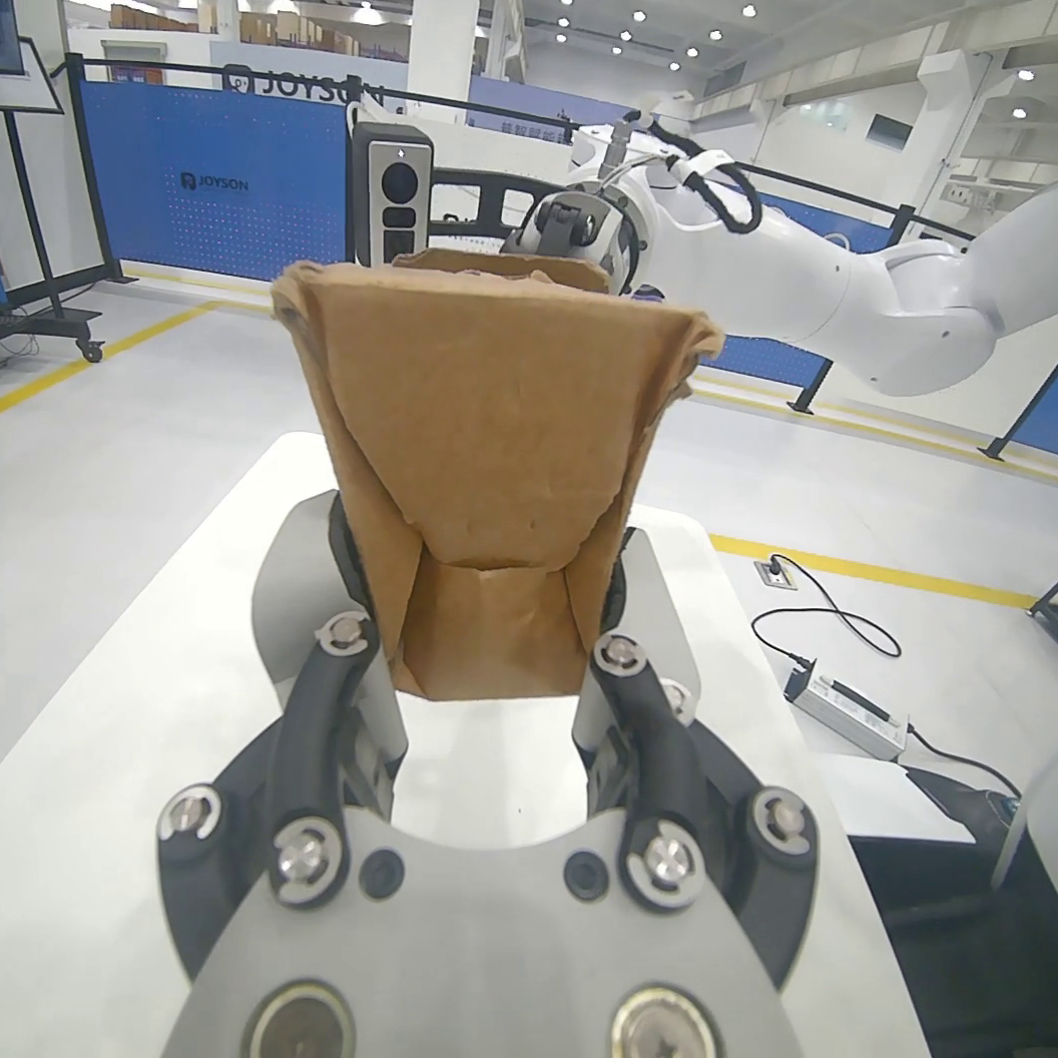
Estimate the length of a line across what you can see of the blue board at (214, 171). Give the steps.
Real span ≈ 91.0 cm
Endpoints: (206, 270), (222, 92)
Apparent span = √((222 - 206)² + (270 - 92)²) = 179 px
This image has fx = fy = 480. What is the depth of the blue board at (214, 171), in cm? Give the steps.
Depth = focal length · real span / apparent span = 480 · 91.0 / 179 = 244.0 cm
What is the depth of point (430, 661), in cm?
11.8
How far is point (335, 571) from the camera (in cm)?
9.8
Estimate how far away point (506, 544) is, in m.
0.105
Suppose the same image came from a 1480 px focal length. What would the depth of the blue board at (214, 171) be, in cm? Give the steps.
Depth = focal length · real span / apparent span = 1480 · 91.0 / 179 = 752.4 cm
